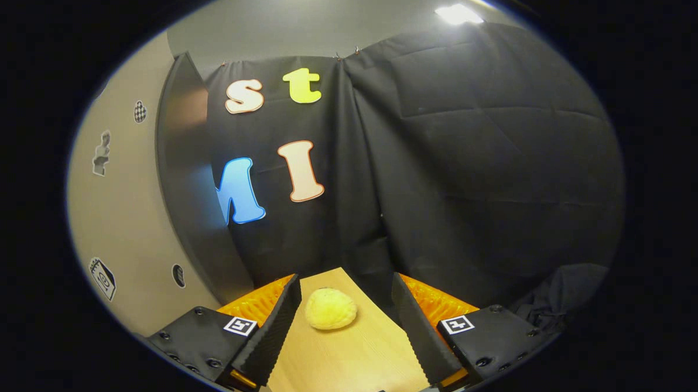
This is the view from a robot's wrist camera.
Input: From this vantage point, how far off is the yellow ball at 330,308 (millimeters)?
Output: 453 mm
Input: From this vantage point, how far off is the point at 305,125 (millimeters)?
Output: 847 mm
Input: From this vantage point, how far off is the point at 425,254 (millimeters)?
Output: 754 mm
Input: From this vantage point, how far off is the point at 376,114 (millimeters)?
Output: 824 mm
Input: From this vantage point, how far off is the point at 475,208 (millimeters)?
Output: 586 mm
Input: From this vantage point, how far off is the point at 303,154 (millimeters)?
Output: 845 mm
